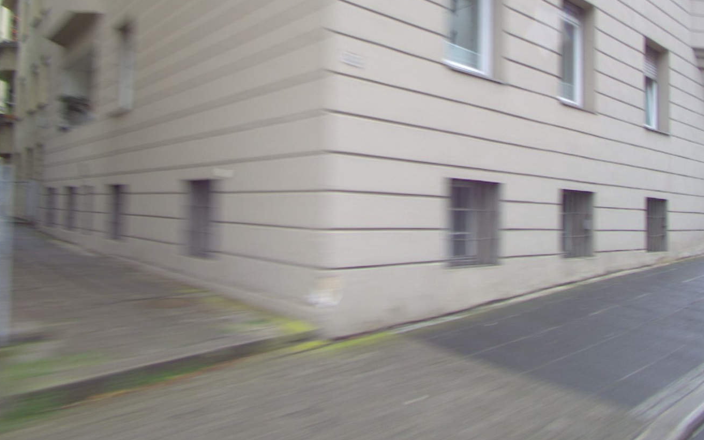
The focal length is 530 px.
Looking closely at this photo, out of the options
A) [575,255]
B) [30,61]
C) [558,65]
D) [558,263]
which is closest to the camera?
[558,263]

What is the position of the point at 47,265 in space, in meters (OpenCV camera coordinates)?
(-4.95, 0.70, 8.48)

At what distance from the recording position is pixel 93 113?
32.9 ft

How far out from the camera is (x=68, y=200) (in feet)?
38.1

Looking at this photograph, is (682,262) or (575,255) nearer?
(575,255)

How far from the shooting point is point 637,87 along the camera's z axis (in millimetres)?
8954

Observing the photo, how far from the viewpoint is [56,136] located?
12.3m

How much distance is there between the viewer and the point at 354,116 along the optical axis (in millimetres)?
4820

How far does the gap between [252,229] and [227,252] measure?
597 millimetres

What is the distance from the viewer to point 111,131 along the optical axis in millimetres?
9216

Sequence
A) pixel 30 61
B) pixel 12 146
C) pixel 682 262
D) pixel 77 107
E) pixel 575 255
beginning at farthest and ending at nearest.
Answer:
pixel 12 146 > pixel 30 61 > pixel 77 107 > pixel 682 262 > pixel 575 255

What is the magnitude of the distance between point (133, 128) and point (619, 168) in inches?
306

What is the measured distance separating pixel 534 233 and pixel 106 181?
7.17 metres

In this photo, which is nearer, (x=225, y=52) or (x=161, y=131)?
(x=225, y=52)

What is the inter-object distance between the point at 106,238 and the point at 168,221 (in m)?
2.90

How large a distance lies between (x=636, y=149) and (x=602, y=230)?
1835mm

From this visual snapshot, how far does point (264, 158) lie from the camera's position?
5.39 m

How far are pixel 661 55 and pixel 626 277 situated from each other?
4.83 meters

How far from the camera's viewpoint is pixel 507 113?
6.46 metres

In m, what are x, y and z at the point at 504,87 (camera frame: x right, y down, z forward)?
(1.84, -1.54, 6.43)

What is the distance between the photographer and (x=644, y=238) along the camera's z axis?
1037 cm

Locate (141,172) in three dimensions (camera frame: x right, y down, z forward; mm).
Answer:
(-3258, -706, 8031)

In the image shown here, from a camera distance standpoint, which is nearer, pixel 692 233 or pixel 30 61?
pixel 692 233
